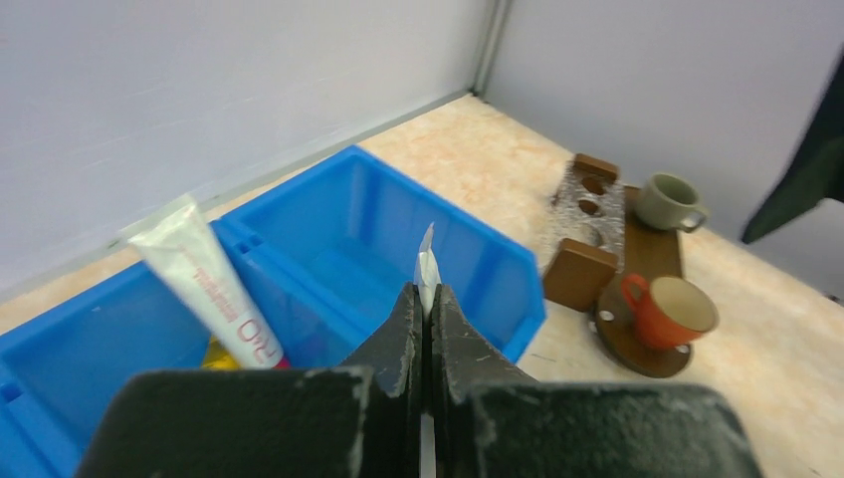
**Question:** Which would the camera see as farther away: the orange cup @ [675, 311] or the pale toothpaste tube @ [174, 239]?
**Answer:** The orange cup

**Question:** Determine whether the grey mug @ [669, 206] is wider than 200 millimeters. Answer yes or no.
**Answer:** No

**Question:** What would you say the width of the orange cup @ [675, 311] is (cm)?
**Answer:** Approximately 6.9 centimeters

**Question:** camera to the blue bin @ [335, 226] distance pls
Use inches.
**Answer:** Approximately 17.6 inches

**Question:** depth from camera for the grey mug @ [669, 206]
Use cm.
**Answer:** Approximately 52.0 centimeters

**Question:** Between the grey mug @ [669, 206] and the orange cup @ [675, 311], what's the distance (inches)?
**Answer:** Approximately 7.3 inches

